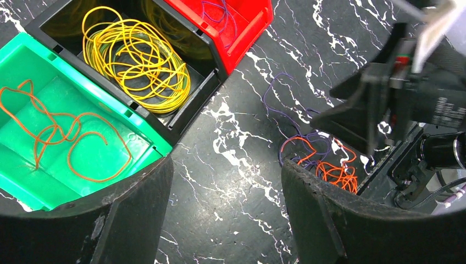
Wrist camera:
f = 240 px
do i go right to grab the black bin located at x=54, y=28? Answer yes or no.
No

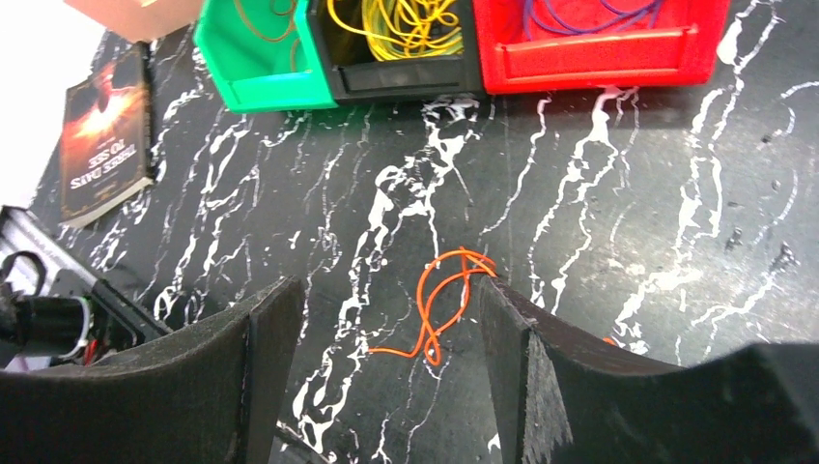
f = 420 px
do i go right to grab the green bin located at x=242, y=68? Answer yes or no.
No

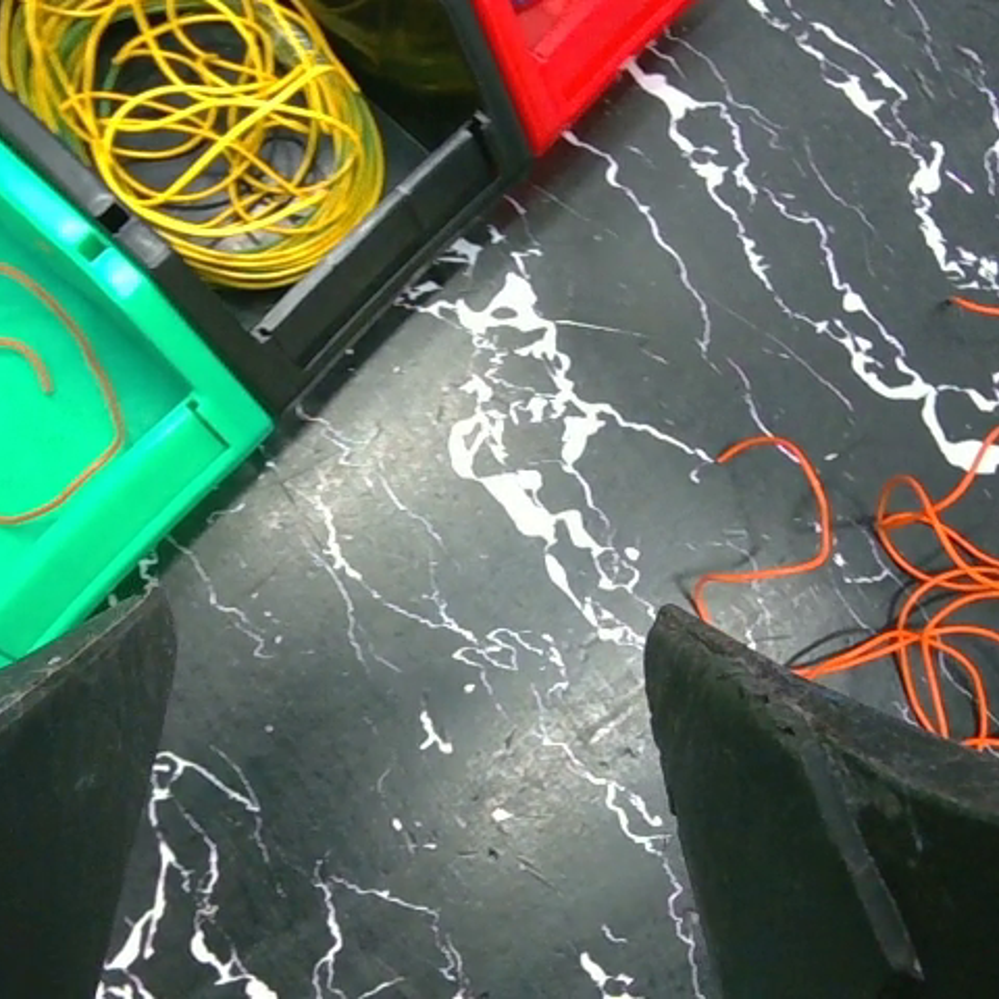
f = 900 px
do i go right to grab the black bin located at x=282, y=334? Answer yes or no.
No

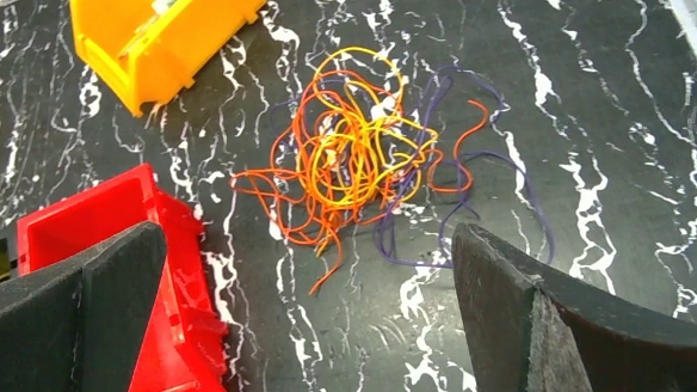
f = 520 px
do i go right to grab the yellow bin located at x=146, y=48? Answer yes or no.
No

